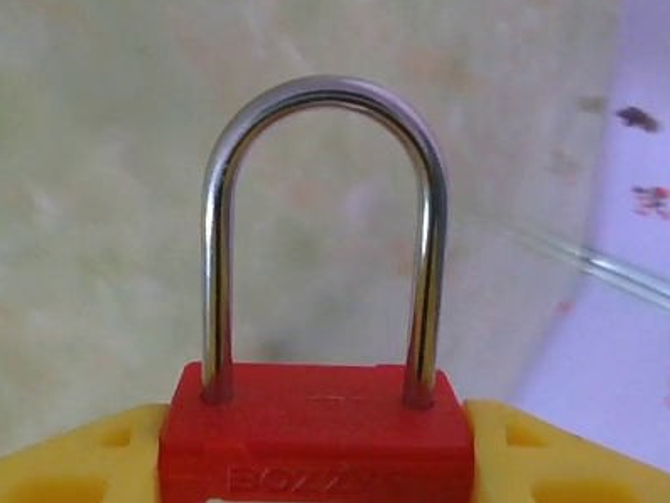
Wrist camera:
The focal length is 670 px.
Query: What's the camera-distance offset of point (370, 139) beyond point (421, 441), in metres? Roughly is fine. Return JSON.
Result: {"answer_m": 0.20}
